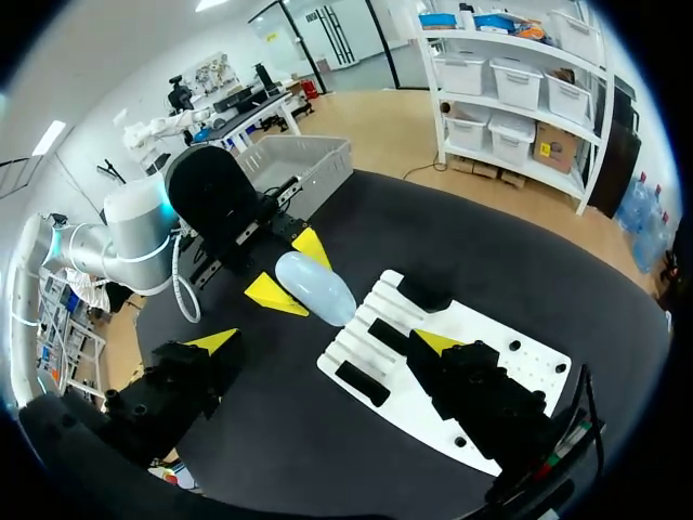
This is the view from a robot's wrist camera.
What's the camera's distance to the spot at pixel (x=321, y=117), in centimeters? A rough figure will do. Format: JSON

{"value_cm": 280}

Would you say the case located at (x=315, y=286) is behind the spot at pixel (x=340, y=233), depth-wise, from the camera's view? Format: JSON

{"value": false}

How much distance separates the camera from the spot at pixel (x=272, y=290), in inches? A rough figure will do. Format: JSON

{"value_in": 6}

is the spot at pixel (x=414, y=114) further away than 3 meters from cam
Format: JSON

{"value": false}

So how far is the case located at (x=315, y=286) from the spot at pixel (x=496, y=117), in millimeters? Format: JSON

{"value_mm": 1640}

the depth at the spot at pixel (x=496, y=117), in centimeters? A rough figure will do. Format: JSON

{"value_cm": 100}

